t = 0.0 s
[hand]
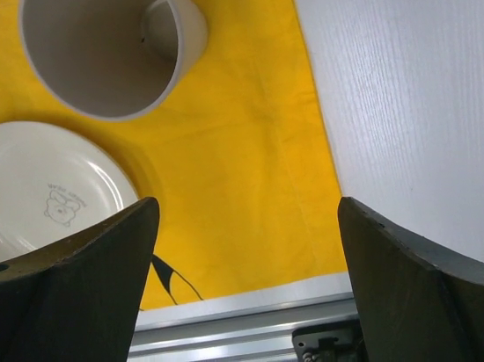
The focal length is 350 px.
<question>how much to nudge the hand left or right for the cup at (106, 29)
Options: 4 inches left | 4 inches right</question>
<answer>4 inches left</answer>
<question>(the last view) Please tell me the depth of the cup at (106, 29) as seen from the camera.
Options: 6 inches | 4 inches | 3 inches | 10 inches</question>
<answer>10 inches</answer>
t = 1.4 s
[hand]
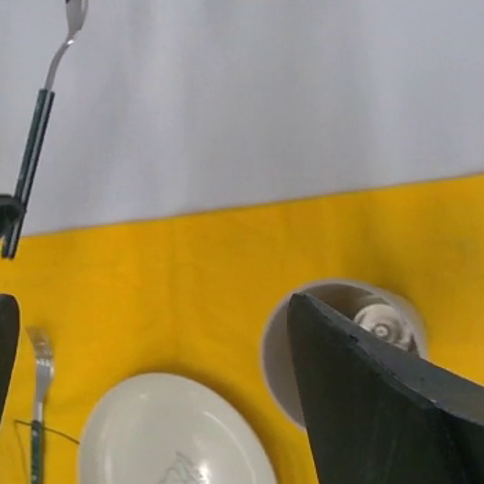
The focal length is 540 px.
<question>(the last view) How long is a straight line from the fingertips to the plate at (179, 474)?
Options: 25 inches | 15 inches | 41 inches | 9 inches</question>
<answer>15 inches</answer>
